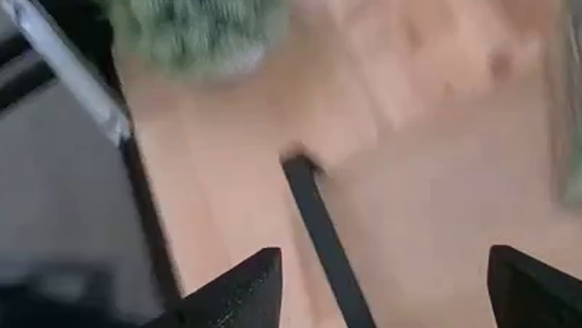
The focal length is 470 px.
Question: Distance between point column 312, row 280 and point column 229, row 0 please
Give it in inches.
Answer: roughly 8.7 inches

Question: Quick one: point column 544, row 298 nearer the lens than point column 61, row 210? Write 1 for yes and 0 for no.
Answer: 1

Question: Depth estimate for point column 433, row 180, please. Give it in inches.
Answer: The depth is 9.0 inches.

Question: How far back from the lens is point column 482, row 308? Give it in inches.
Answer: 8.0 inches, roughly.

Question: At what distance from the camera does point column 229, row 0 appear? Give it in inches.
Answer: Point column 229, row 0 sits about 13.7 inches away.

